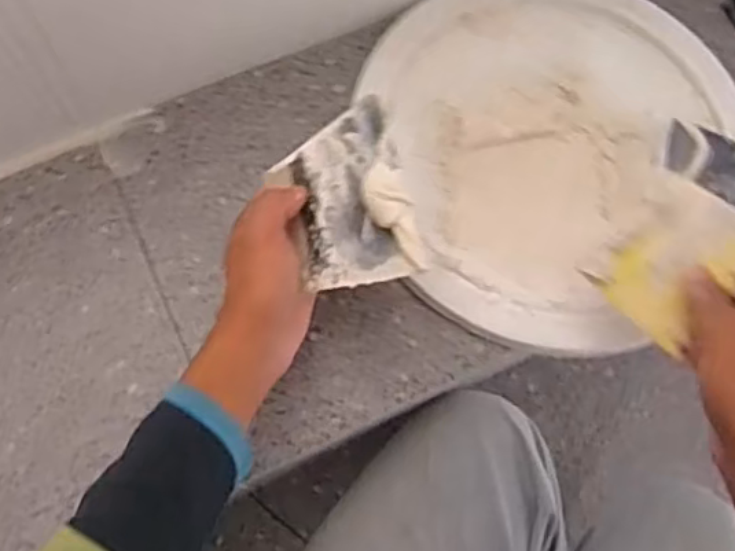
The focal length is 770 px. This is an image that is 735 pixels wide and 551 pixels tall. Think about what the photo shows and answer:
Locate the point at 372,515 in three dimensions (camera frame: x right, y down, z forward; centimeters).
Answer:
(0.4, 16.8, 56.2)

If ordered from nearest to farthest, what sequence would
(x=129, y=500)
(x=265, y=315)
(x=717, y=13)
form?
1. (x=129, y=500)
2. (x=265, y=315)
3. (x=717, y=13)

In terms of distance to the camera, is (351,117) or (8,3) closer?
(351,117)

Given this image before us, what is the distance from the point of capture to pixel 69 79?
2.074 ft

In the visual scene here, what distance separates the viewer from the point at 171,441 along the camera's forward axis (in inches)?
16.16

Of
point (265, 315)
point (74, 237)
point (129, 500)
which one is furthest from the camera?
point (74, 237)

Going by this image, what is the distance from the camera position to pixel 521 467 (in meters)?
0.577

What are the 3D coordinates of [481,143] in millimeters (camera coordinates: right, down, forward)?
(83, -97, 556)

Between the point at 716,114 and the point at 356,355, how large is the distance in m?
0.328

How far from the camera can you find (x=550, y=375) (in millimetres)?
728

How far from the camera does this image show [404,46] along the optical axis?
58.0 cm

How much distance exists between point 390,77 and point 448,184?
94mm

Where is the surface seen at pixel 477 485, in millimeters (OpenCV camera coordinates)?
(77, 146, 559)

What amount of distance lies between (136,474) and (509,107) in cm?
36.4

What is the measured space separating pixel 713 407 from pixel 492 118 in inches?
10.26

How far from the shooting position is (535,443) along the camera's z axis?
60.4 centimetres

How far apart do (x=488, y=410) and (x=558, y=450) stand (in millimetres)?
147

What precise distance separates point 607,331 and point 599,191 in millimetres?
105

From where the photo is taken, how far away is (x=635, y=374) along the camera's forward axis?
2.398 feet

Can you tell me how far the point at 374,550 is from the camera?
55.0cm

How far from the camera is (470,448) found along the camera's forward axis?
1.874 feet

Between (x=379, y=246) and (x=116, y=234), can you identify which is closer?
(x=379, y=246)

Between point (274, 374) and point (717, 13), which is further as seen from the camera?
point (717, 13)
